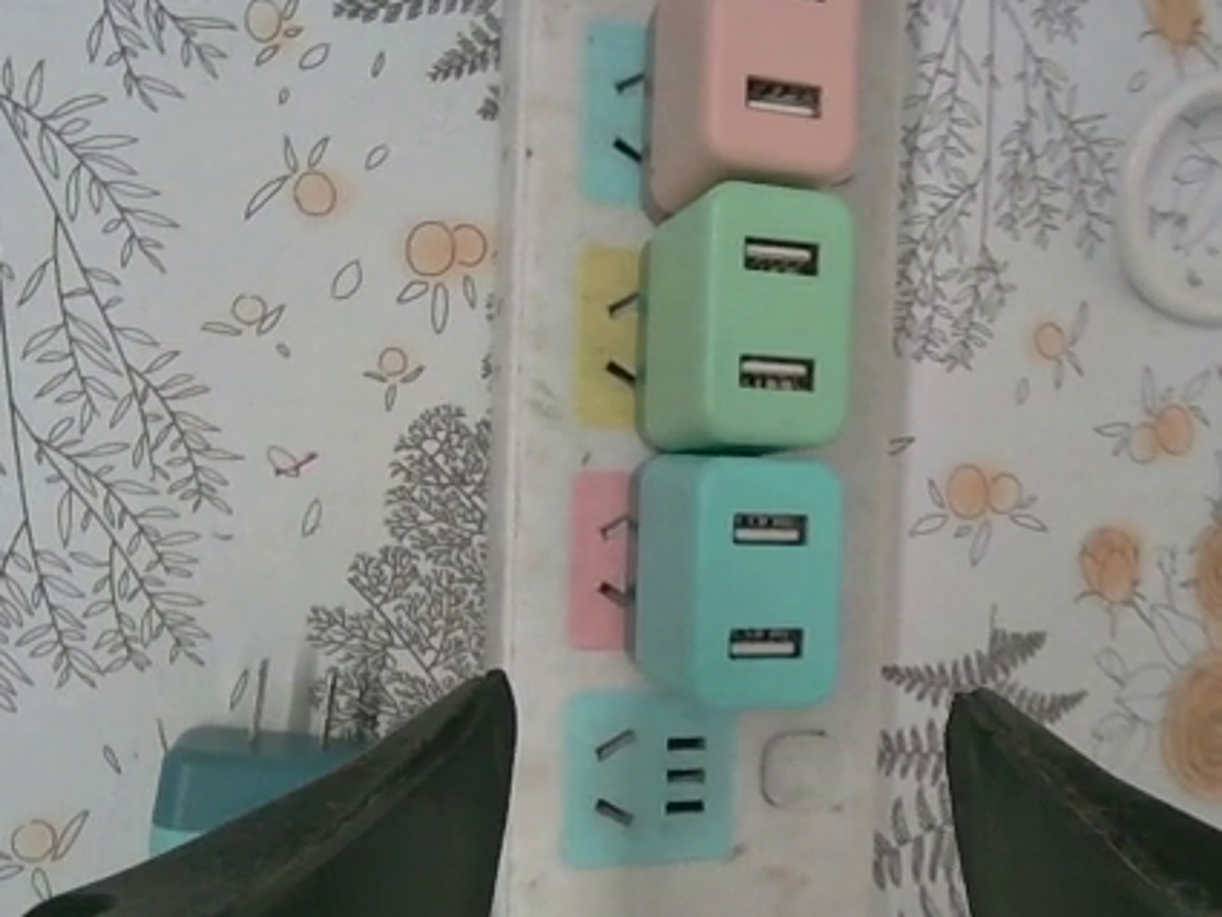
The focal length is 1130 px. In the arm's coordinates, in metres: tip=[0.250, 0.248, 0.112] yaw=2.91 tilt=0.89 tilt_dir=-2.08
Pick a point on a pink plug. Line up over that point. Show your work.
Pink plug: pixel (751, 58)
Where the gripper would land: (657, 677)
Gap right in the picture ~ 0.011 m
Gap up in the picture ~ 0.096 m
Picture right, in the arm's axes = (cos(yaw), sin(yaw)) = (cos(2.91), sin(2.91)) = (-0.973, 0.230)
Picture up, in the arm's axes = (-sin(yaw), cos(yaw)) = (-0.230, -0.973)
Move = gap right * picture right + gap up * picture up = 0.011 * (-0.973, 0.230) + 0.096 * (-0.230, -0.973) = (-0.033, -0.091) m
Goal = tip + move = (0.250, 0.248) + (-0.033, -0.091) = (0.217, 0.157) m
Length of the move = sqrt((-0.033)**2 + (-0.091)**2) = 0.097 m
Lined up to begin with (within 0.02 m)? 0.097 >= 0.02, so no
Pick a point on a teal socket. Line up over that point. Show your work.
Teal socket: pixel (657, 780)
Where the gripper would land: (657, 677)
Gap right in the picture ~ 0.009 m
Gap up in the picture ~ -0.025 m
Picture right, in the arm's axes = (cos(yaw), sin(yaw)) = (cos(2.91), sin(2.91)) = (-0.973, 0.230)
Picture up, in the arm's axes = (-sin(yaw), cos(yaw)) = (-0.230, -0.973)
Move = gap right * picture right + gap up * picture up = 0.009 * (-0.973, 0.230) + (-0.025) * (-0.230, -0.973) = (-0.003, 0.026) m
Goal = tip + move = (0.250, 0.248) + (-0.003, 0.026) = (0.247, 0.274) m
Length of the move = sqrt((-0.003)**2 + 0.026**2) = 0.026 m
Lined up to begin with (within 0.02 m)? 0.026 >= 0.02, so no
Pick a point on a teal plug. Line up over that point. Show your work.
Teal plug: pixel (743, 584)
Where the gripper would land: (657, 677)
Gap right in the picture ~ 0.012 m
Gap up in the picture ~ 0.015 m
Picture right, in the arm's axes = (cos(yaw), sin(yaw)) = (cos(2.91), sin(2.91)) = (-0.973, 0.230)
Picture up, in the arm's axes = (-sin(yaw), cos(yaw)) = (-0.230, -0.973)
Move = gap right * picture right + gap up * picture up = 0.012 * (-0.973, 0.230) + 0.015 * (-0.230, -0.973) = (-0.015, -0.012) m
Goal = tip + move = (0.250, 0.248) + (-0.015, -0.012) = (0.235, 0.236) m
Length of the move = sqrt((-0.015)**2 + (-0.012)**2) = 0.019 m
Lined up to begin with (within 0.02 m)? 0.019 < 0.02, so yes
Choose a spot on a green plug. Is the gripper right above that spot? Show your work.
Green plug: pixel (749, 320)
Where the gripper would land: (657, 677)
Gap right in the picture ~ 0.011 m
Gap up in the picture ~ 0.056 m
Picture right, in the arm's axes = (cos(yaw), sin(yaw)) = (cos(2.91), sin(2.91)) = (-0.973, 0.230)
Picture up, in the arm's axes = (-sin(yaw), cos(yaw)) = (-0.230, -0.973)
Move = gap right * picture right + gap up * picture up = 0.011 * (-0.973, 0.230) + 0.056 * (-0.230, -0.973) = (-0.024, -0.052) m
Goal = tip + move = (0.250, 0.248) + (-0.024, -0.052) = (0.226, 0.196) m
Length of the move = sqrt((-0.024)**2 + (-0.052)**2) = 0.057 m
Lined up (within 0.02 m)? 0.057 >= 0.02, so no
